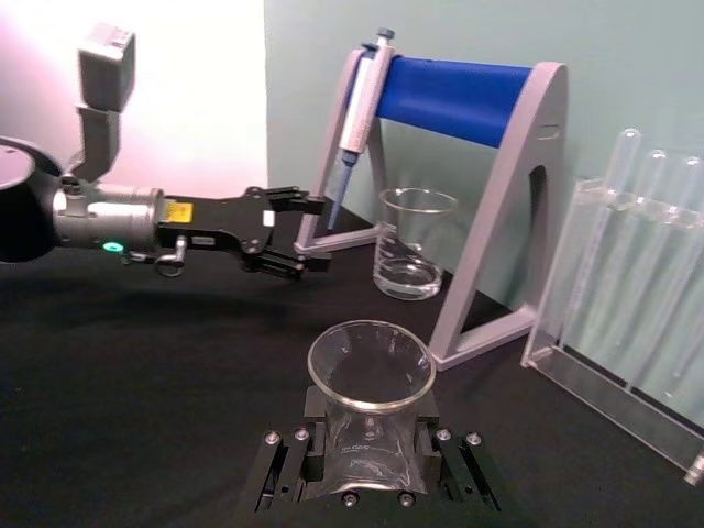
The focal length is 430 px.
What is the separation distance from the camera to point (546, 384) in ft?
1.328

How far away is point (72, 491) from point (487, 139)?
410mm

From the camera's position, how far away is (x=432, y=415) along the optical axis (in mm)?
146

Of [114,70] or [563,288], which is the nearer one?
[114,70]

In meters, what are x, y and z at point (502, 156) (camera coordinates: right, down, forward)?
(0.127, -0.089, 0.358)

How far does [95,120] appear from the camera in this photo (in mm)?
286

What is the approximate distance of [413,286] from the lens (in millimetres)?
521

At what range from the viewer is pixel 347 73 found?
518mm

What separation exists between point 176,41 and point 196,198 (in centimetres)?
70.0

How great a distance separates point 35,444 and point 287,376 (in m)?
0.190

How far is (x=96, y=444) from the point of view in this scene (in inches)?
12.23

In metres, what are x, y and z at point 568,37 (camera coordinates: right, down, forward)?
(0.207, -0.215, 0.407)

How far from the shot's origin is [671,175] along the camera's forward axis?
307 mm

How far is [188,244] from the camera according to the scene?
1.220 ft

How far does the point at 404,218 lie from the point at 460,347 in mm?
152

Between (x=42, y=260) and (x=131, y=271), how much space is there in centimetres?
12.2

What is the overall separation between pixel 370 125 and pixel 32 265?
45.2 cm

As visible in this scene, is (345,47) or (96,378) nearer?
(96,378)

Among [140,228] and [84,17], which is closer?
[140,228]

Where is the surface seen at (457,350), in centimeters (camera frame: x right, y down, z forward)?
(10.4, 8.4, 42.0)

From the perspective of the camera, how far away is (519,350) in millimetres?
450

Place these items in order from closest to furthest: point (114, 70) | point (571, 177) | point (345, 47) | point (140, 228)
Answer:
point (114, 70) → point (140, 228) → point (571, 177) → point (345, 47)

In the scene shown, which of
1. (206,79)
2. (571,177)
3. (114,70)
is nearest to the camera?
(114,70)
